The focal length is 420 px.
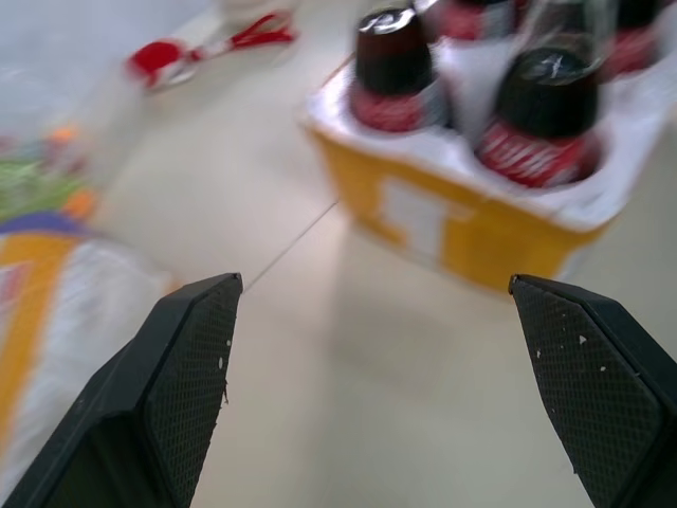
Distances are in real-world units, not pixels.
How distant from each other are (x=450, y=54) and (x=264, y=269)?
0.189 metres

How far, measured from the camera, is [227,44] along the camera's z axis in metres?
0.477

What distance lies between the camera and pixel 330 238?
31.0cm

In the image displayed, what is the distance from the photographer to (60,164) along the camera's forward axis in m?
0.351

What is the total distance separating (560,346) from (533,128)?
0.405 ft

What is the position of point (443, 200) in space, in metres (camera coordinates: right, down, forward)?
(0.054, -0.029, 0.210)

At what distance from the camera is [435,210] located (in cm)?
22.2

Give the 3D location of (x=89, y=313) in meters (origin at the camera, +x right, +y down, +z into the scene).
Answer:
(-0.128, 0.029, 0.212)

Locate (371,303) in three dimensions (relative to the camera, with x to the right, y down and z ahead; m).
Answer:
(0.023, 0.031, 0.278)

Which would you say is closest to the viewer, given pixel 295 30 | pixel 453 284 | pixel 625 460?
pixel 625 460

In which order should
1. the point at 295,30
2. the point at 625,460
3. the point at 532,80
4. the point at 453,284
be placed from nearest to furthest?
the point at 625,460, the point at 532,80, the point at 453,284, the point at 295,30

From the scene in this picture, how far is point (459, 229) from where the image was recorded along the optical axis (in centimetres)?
22.2

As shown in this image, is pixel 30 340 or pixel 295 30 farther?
pixel 295 30

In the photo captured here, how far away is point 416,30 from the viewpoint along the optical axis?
194mm

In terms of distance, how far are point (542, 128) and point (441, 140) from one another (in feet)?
0.158

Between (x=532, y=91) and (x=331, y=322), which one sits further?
(x=331, y=322)

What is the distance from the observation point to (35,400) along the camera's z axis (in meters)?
0.183

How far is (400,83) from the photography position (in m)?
0.204

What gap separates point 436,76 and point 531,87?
5.9 cm

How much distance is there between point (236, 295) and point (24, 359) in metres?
0.158

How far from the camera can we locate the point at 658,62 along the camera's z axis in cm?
21.2

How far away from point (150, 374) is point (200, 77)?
0.468 metres

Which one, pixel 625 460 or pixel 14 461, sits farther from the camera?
pixel 14 461
